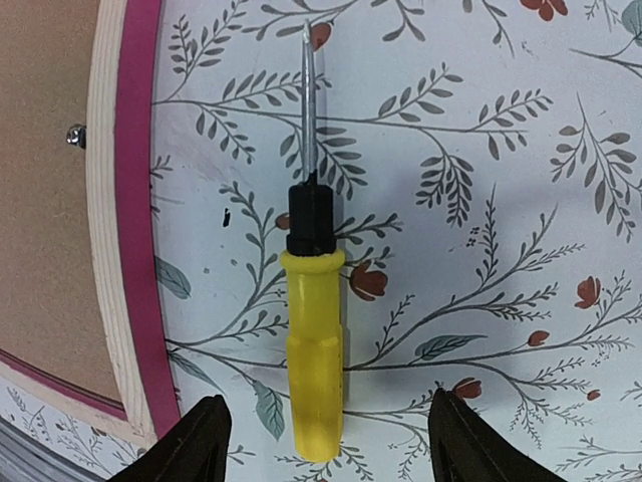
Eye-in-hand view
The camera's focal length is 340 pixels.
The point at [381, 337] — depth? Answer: 11.0 centimetres
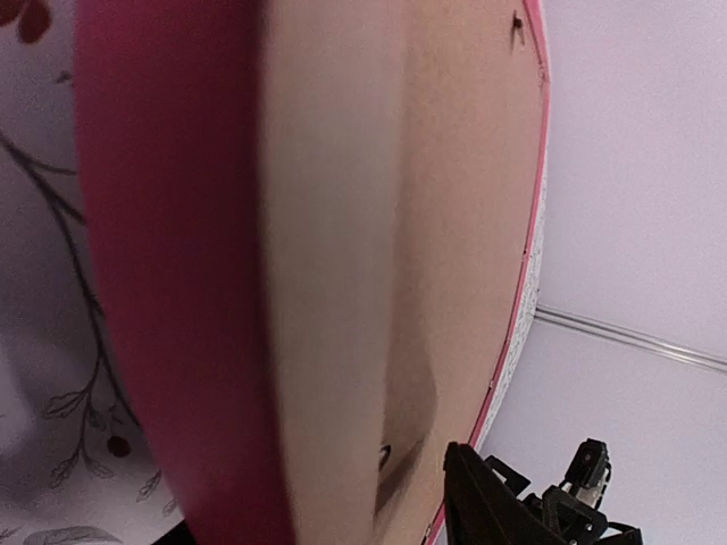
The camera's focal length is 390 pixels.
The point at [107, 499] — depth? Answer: 7.6 centimetres
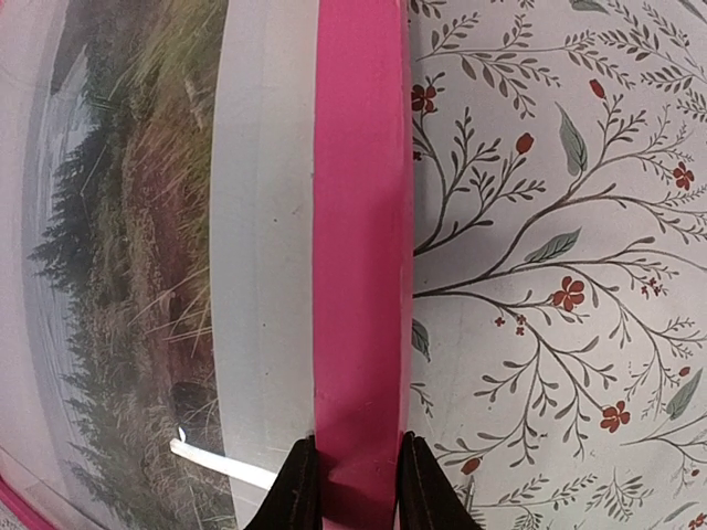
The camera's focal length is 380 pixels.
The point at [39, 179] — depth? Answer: 16.2 centimetres
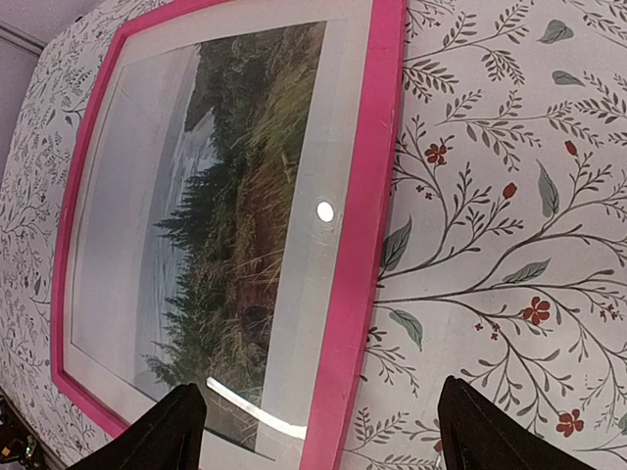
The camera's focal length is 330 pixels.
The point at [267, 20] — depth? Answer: 22.7 centimetres
